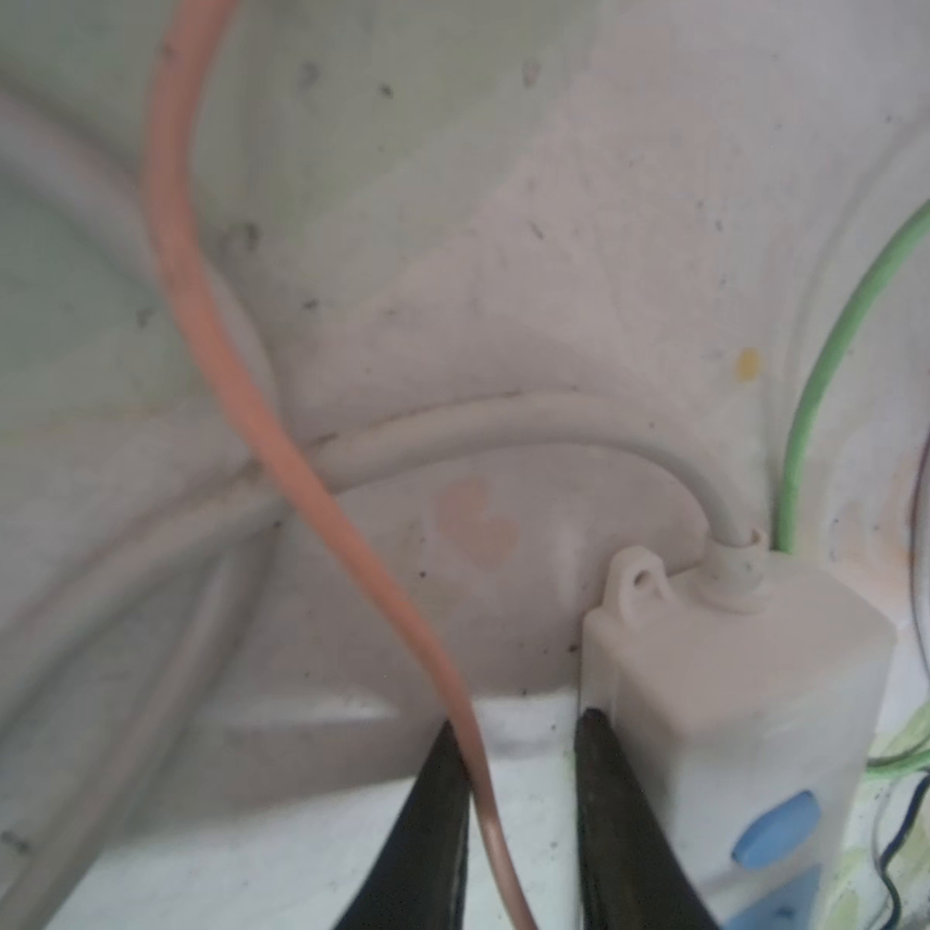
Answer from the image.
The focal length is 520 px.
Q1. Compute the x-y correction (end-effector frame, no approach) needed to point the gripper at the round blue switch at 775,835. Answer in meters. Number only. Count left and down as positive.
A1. (-0.04, 0.01)

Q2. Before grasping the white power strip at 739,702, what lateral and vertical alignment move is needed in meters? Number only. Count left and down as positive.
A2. (-0.03, -0.02)

